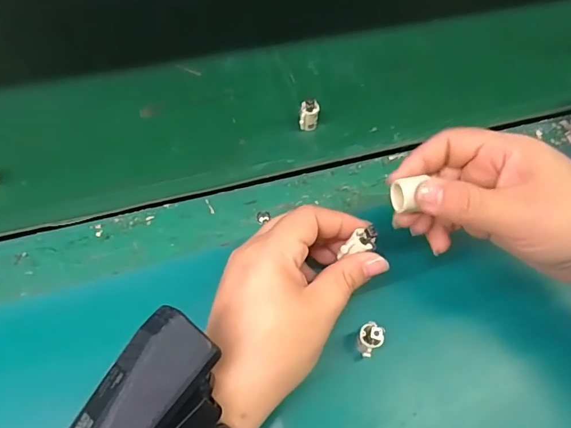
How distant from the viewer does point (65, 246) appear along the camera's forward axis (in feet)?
1.01

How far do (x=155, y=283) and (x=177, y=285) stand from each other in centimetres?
1.4

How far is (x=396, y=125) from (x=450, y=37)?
14.2 cm

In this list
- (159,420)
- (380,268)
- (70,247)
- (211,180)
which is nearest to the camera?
(159,420)

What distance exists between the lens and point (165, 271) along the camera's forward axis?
0.988 ft

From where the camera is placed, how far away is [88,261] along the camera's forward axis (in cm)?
30.4

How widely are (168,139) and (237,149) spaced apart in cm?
5.7

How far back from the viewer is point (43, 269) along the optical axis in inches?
11.85

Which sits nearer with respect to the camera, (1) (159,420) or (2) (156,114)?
(1) (159,420)

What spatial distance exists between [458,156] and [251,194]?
150mm

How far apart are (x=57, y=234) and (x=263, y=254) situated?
16.9cm

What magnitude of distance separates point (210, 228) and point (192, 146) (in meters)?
0.08

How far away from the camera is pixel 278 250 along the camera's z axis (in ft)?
0.74

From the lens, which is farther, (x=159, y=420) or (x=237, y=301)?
(x=237, y=301)

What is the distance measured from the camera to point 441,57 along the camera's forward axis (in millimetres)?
419

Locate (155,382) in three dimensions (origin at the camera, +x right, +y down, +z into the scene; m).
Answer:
(-0.051, 0.067, 0.180)

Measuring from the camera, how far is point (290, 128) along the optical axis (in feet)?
1.22

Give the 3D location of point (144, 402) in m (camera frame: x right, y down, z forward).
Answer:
(-0.055, 0.073, 0.177)

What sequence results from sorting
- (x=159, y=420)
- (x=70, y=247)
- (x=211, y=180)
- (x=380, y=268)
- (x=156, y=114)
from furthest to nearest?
(x=156, y=114) > (x=211, y=180) > (x=70, y=247) > (x=380, y=268) > (x=159, y=420)

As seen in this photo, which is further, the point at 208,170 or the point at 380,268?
the point at 208,170

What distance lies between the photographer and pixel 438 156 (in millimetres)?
249

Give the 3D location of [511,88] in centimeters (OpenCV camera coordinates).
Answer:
(21.1, -11.7, 40.3)

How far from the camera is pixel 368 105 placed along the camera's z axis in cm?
38.5
